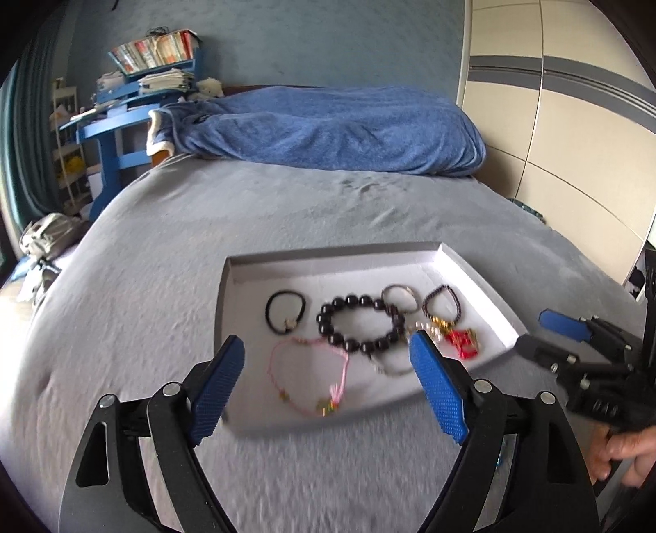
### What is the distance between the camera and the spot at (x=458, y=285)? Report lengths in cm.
About 30.9 centimeters.

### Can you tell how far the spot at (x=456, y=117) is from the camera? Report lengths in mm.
The camera is 845 millimeters from the spot at (x=456, y=117).

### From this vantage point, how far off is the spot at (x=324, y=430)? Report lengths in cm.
15.8 centimeters, roughly.

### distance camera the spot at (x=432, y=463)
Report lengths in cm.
Close to 13.5 centimeters.

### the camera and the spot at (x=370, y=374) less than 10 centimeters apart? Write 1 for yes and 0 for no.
0

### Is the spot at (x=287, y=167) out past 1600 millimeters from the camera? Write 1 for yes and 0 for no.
0

